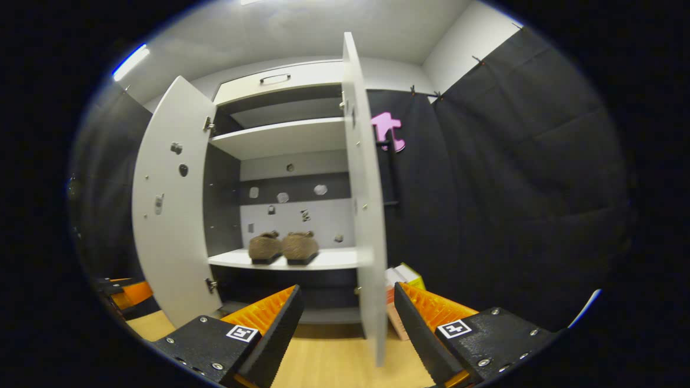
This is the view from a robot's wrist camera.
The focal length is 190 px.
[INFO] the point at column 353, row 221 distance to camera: 0.769 metres.
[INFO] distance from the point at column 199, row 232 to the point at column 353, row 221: 0.590 metres.
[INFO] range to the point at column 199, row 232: 0.436 metres.
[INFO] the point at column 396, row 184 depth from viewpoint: 0.957 metres.
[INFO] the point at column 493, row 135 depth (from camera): 0.660 metres.
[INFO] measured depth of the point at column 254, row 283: 0.688 metres.
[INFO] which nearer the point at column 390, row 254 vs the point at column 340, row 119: The point at column 340, row 119.
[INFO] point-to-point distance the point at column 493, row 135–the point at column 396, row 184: 0.612 metres.
